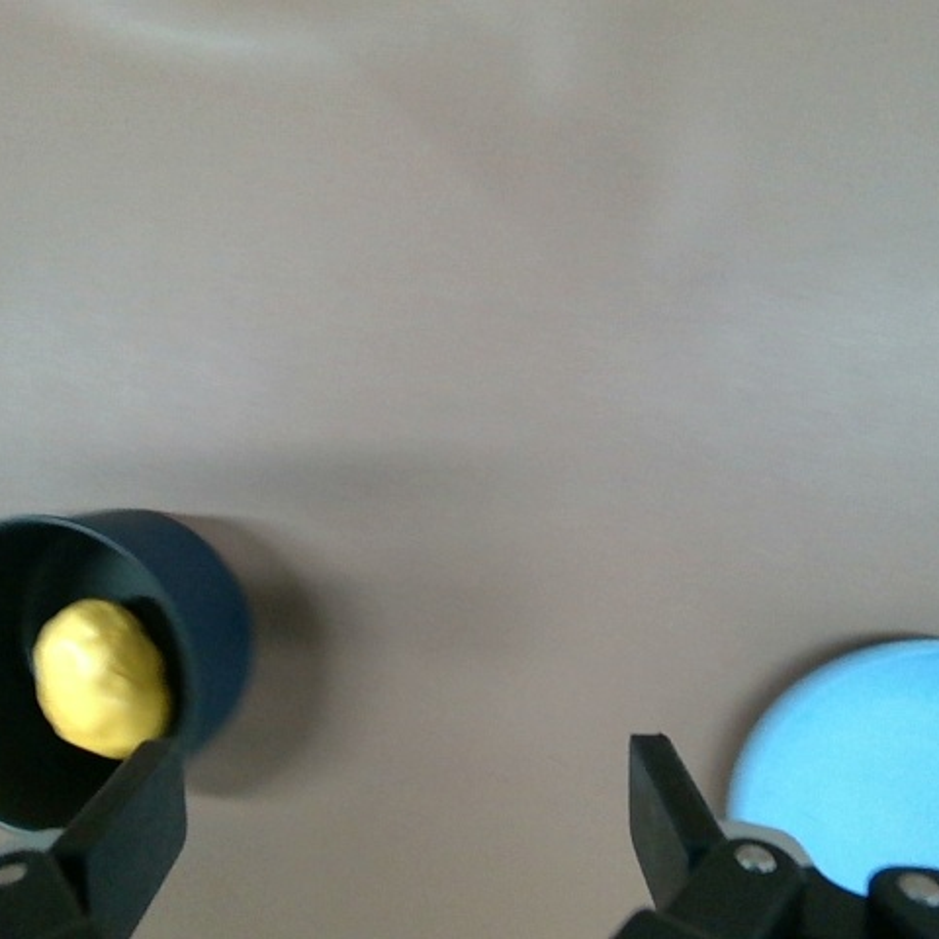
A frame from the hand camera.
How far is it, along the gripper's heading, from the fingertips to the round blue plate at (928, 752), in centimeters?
21.1 cm
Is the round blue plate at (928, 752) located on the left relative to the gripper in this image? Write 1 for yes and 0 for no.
0
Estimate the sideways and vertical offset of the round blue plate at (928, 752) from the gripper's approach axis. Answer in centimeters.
right 25.7 cm / down 11.1 cm
